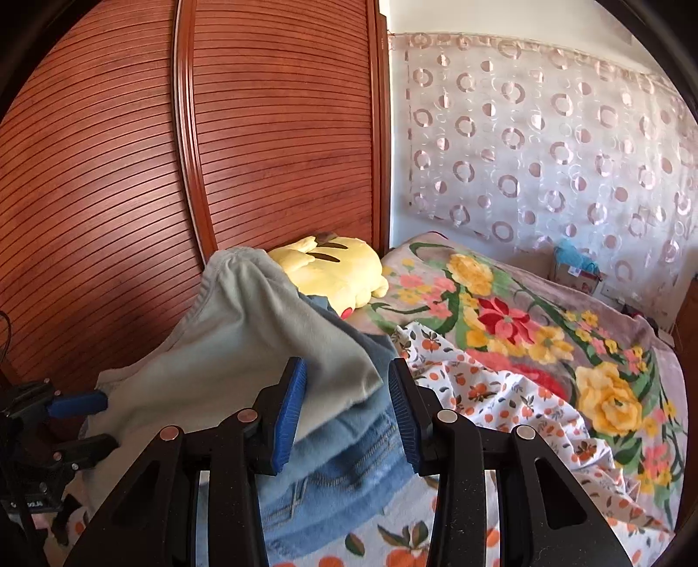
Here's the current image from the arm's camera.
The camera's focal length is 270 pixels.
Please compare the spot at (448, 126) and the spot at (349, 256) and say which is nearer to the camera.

The spot at (349, 256)

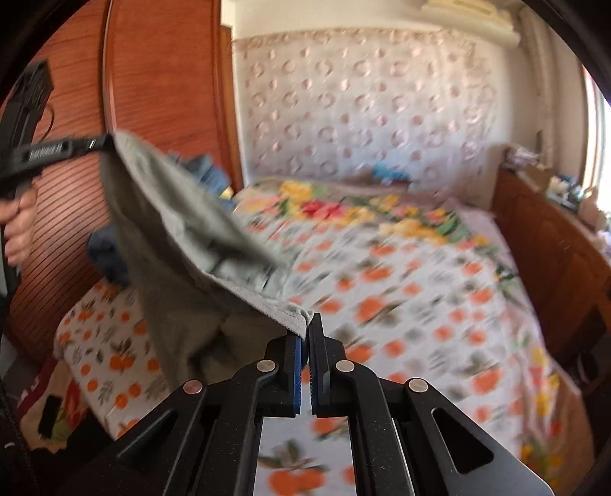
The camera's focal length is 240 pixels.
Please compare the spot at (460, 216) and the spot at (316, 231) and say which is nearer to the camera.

The spot at (316, 231)

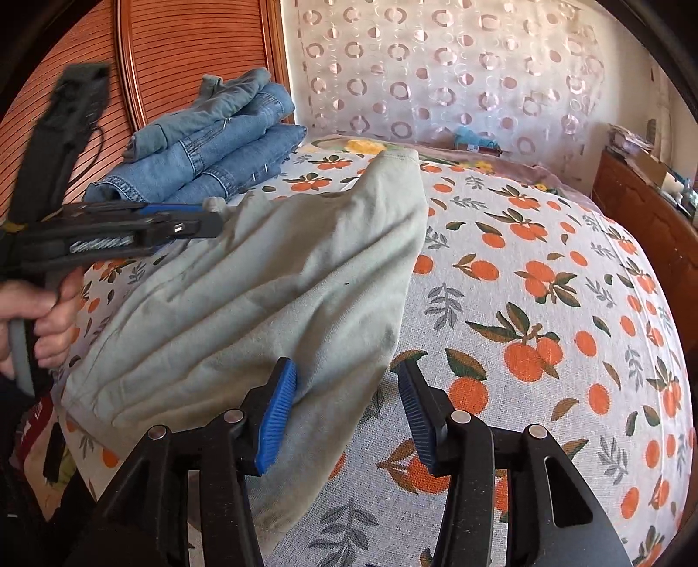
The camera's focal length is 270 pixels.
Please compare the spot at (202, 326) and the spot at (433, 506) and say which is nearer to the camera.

The spot at (433, 506)

